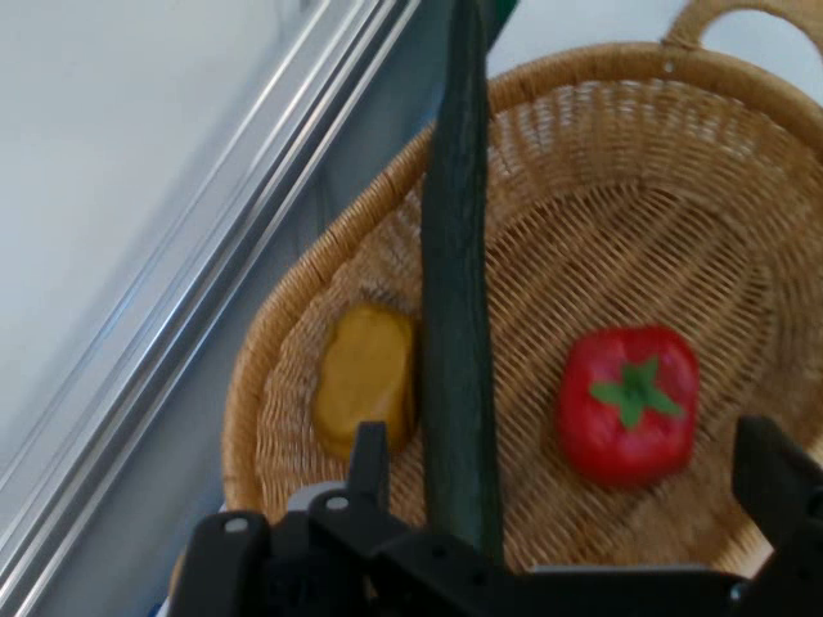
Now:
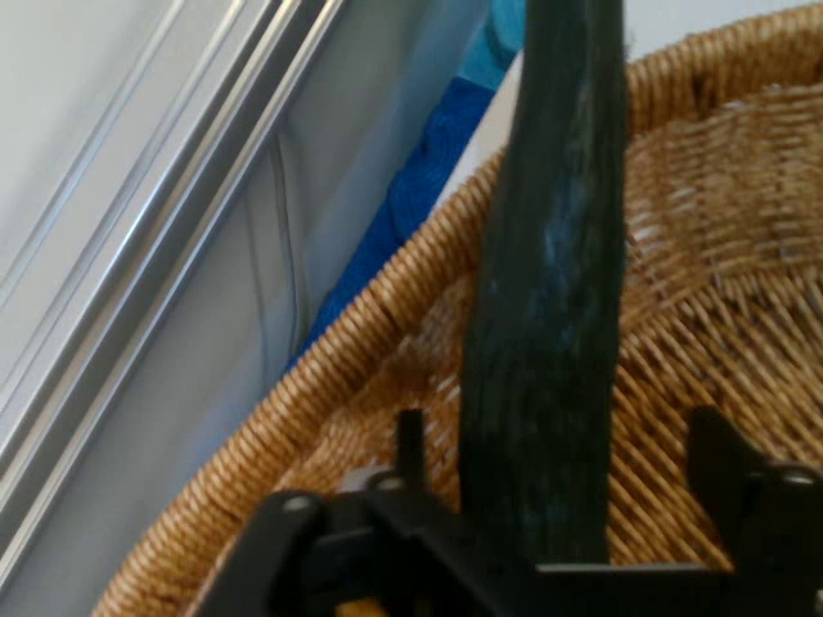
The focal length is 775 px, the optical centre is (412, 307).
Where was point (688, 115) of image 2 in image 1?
[523, 102]
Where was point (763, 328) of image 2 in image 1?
[572, 209]
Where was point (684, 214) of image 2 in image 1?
[531, 154]
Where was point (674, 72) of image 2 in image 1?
[511, 80]
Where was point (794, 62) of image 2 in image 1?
[563, 76]
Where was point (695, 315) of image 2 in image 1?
[541, 207]
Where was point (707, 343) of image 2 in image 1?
[547, 218]
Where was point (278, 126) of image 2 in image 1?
[325, 158]
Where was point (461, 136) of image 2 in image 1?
hidden
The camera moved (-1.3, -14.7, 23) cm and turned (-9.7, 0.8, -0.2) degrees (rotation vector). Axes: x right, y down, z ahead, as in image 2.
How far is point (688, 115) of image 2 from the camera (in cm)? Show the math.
Same point in image 1: (523, 102)
Lens distortion: small
Without the rotation = (523, 102) rotated by (9.7, -0.8, 0.2) degrees = (520, -45)
Disparity in x = 520 - 688 = -168 px
Pixels from centre = 520 - 412 = 108 px
Depth = (focal length * move right - pixels from centre * move ahead) / disparity = (775 * (-1.3) - 108 * 23) / (-168) = (-1007.5 - 2484) / (-168) = -3491.5 / (-168) = 20.8 cm
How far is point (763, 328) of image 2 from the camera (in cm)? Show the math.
Same point in image 1: (572, 209)
Lens distortion: small
Without the rotation = (572, 209) rotated by (9.7, -0.8, 0.2) degrees = (567, 72)
Disparity in y = 72 - 328 = -256 px
Pixels from centre = 72 - 307 = -235 px
Depth = (focal length * move down - pixels from centre * move ahead) / disparity = (775 * (-14.7) - (-235) * 23) / (-256) = (-11392.5 - (-5405)) / (-256) = -5987.5 / (-256) = 23.4 cm
